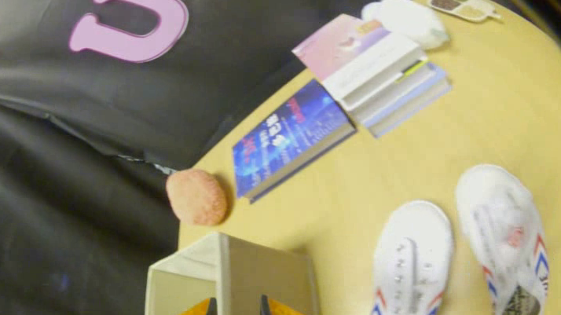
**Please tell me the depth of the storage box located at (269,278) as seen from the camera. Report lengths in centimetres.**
I'd estimate 24.9 centimetres.

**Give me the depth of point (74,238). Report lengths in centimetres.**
The camera is 51.7 centimetres from point (74,238).

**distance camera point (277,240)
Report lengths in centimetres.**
40.6 centimetres or so.

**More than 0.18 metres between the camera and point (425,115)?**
yes

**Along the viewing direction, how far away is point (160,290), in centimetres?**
Close to 30.6 centimetres.

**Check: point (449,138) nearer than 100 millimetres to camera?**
no

